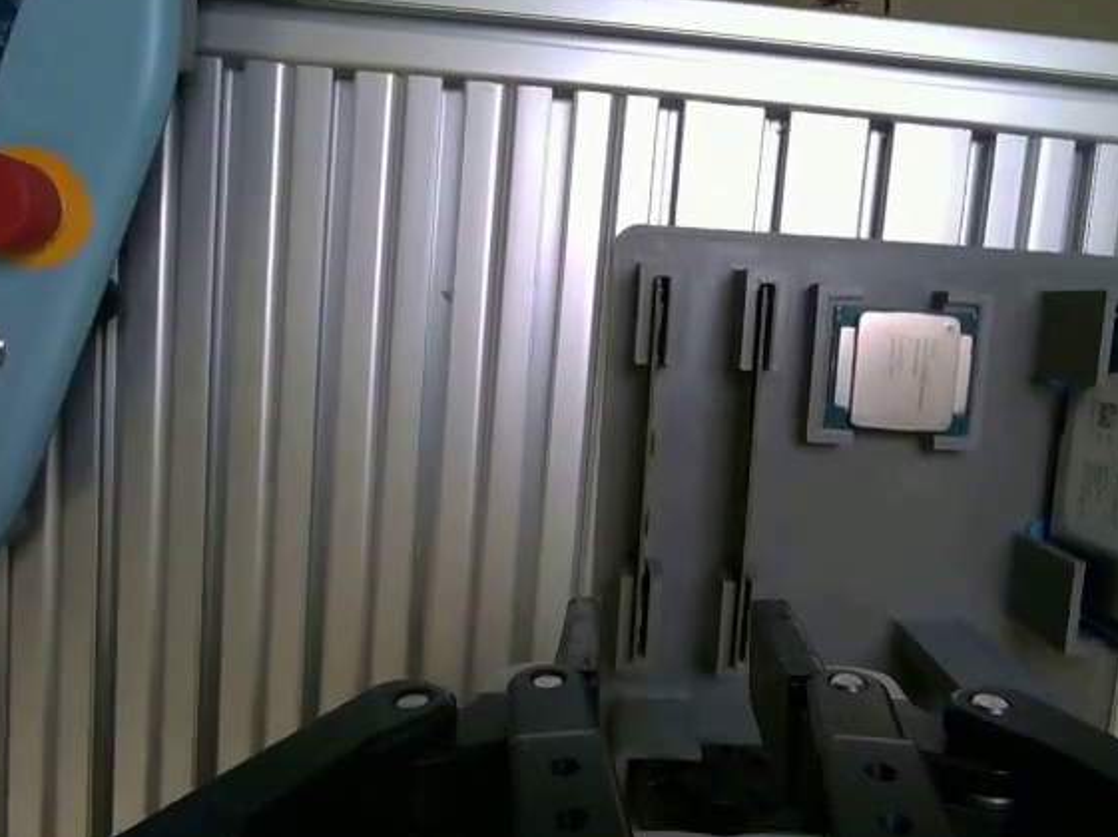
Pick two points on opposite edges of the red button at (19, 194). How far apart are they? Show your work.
Physical size ≈ 2.7 cm
Endpoints: (19, 160), (19, 252)
Size in pixels = 252 - 160 = 92 px
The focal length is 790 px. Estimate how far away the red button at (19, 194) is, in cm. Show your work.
Distance from the camera = focal length * physical size / size in pixels = 790 * 2.7 / 92 = 23.2 cm
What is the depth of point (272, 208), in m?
0.290
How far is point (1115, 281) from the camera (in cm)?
29.3
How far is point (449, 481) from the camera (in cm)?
30.0
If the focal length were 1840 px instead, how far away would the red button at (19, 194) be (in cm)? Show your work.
Distance from the camera = focal length * physical size / size in pixels = 1840 * 2.7 / 92 = 54.0 cm
